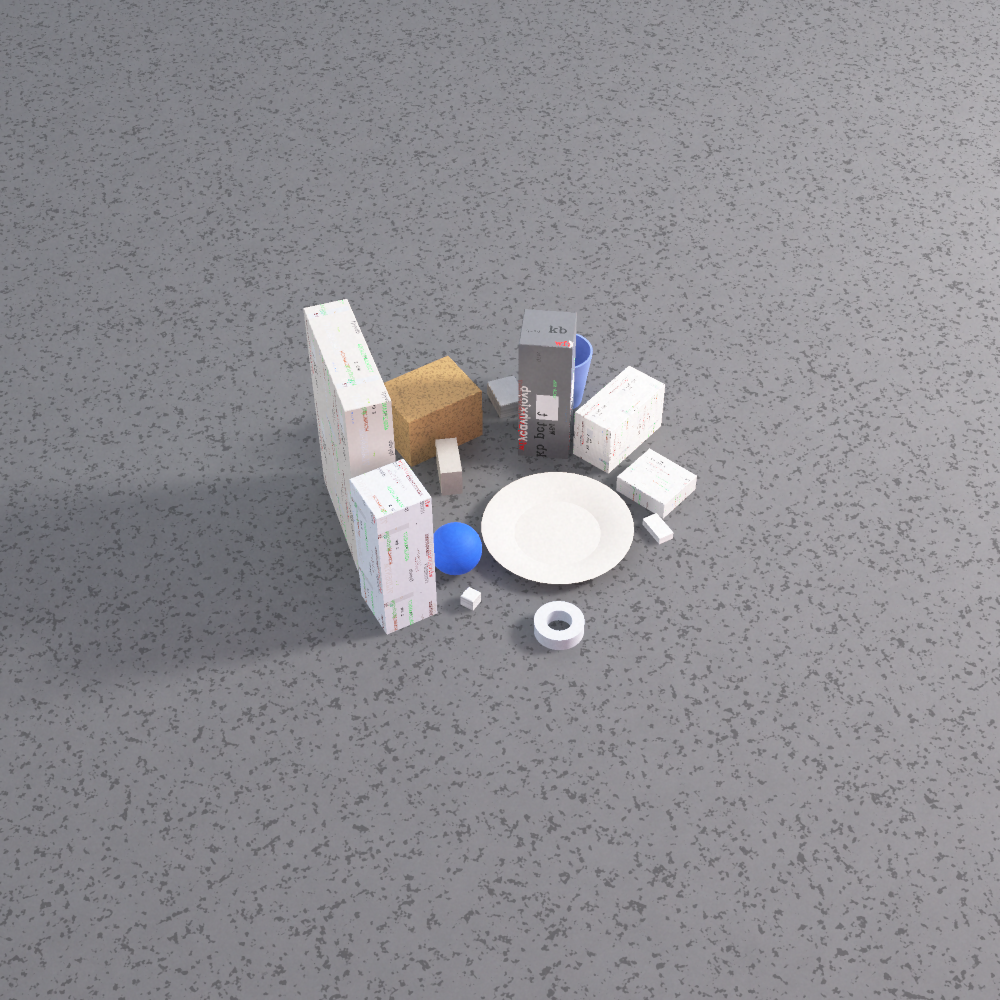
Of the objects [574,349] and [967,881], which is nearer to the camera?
[967,881]

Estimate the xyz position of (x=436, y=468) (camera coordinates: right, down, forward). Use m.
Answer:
(-0.086, -0.043, 2.085)

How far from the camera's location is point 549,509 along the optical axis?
202.6cm

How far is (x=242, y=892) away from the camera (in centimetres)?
164.6

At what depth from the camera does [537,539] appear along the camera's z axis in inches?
78.33

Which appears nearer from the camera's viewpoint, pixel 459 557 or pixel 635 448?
pixel 459 557

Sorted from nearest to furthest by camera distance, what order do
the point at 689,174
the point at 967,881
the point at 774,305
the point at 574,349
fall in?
the point at 967,881 < the point at 574,349 < the point at 774,305 < the point at 689,174

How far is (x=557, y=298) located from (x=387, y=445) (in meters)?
0.634

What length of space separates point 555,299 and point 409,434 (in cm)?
41.6

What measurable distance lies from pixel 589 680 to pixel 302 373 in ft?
2.211

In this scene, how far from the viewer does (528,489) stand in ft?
6.694

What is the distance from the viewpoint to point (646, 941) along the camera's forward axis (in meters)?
1.605

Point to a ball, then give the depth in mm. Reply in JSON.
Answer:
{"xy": [456, 548], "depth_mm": 1906}

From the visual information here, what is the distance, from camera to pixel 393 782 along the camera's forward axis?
5.711 feet

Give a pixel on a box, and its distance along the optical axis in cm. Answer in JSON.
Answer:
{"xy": [618, 419], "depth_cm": 203.6}

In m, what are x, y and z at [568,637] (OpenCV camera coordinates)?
(0.082, 0.165, 1.859)

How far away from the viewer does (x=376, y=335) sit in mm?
2277

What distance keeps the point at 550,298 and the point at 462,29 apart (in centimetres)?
80.7

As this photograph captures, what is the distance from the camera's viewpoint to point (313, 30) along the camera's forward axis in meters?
2.883
